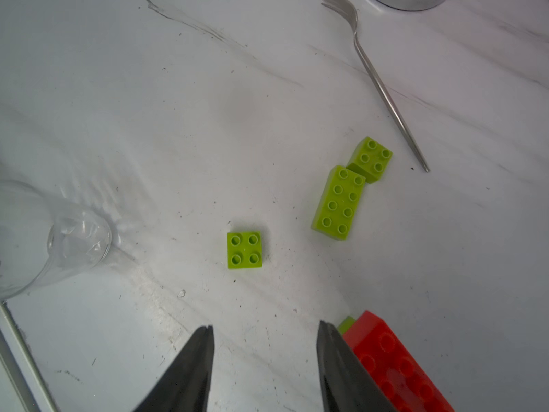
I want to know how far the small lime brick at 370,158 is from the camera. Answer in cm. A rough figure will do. 23 cm or so.
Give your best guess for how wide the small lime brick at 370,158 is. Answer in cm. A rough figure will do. My estimate is 3 cm.
